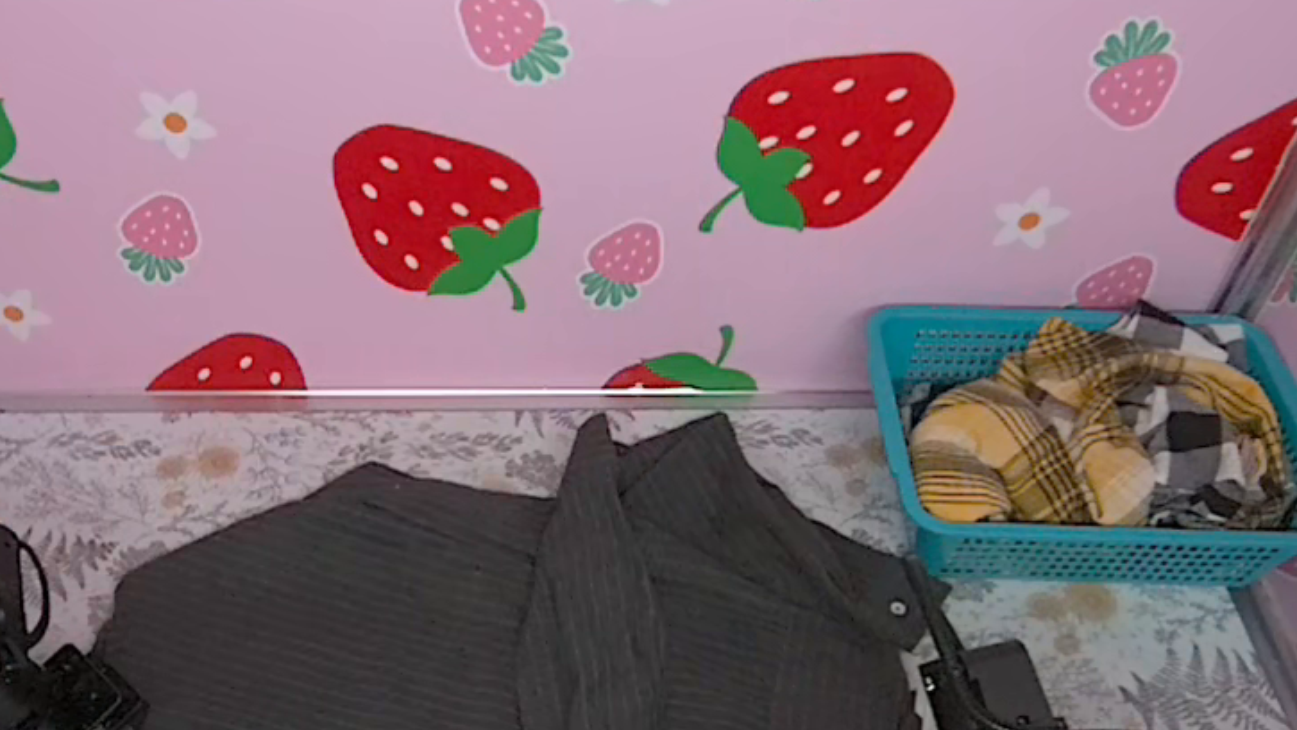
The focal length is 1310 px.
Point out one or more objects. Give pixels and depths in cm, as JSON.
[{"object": "teal plastic basket", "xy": [915, 346], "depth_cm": 118.1}, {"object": "yellow plaid shirt", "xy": [1042, 439], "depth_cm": 106.5}]
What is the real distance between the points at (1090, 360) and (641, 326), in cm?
39.2
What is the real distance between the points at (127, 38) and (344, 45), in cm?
16.6
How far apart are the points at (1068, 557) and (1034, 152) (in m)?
0.336
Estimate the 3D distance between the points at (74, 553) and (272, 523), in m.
0.173
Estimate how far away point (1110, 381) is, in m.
1.108
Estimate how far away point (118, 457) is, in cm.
119.5
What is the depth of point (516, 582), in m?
1.089
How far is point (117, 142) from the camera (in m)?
1.063
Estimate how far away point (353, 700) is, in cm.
103.5
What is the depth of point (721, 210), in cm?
112.1
